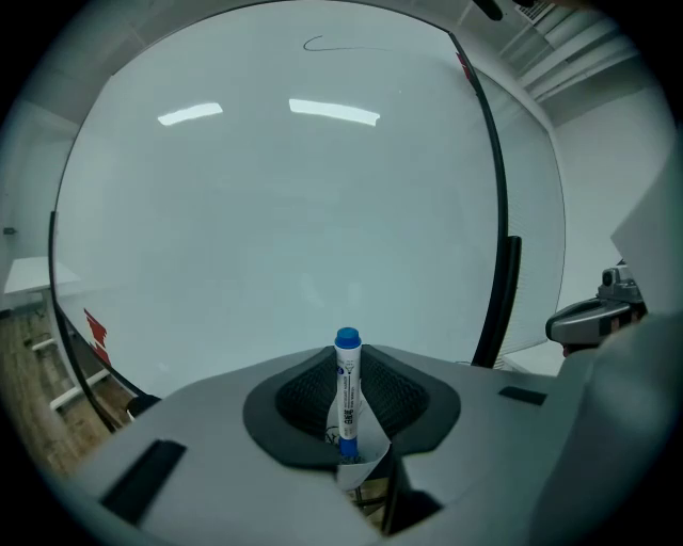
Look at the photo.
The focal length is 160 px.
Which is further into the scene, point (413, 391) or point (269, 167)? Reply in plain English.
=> Point (269, 167) lies farther out.
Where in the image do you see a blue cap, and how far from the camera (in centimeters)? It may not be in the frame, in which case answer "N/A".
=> (347, 336), 10.5 cm
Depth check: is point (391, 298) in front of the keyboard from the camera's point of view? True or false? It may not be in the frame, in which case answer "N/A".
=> N/A
